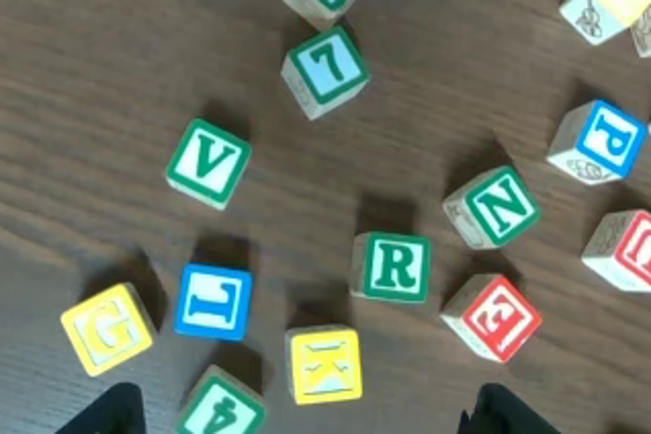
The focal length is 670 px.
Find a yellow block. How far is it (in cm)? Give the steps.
Pixel: (107, 324)
Edges: (73, 346), (145, 311)
Apparent size = sqrt((145 - 73)^2 + (346 - 311)^2) = 80 px
True size: about 3.3 cm
Distance from the camera = focal length * true size / apparent size = 670 * 3.3 / 80 = 27.6 cm
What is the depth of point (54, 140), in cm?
31.9
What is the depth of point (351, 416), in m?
0.322
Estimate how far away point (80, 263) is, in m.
0.314
